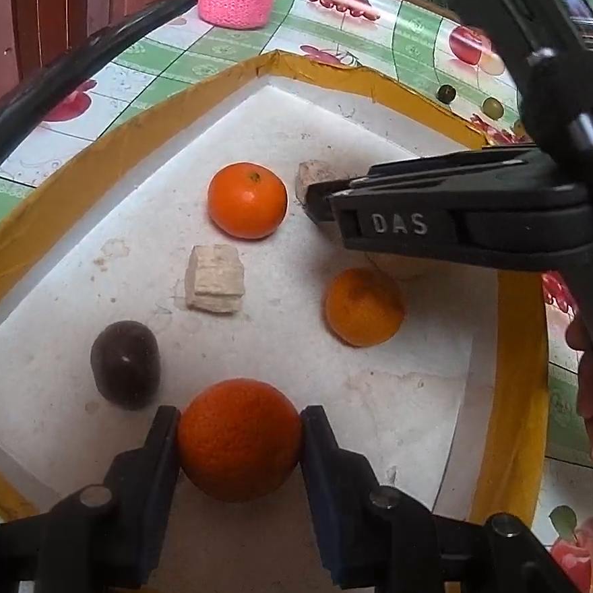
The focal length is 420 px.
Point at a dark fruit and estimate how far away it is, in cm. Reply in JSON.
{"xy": [127, 370], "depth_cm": 12.2}
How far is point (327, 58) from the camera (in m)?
0.34
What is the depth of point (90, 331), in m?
0.15
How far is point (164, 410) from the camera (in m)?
0.11
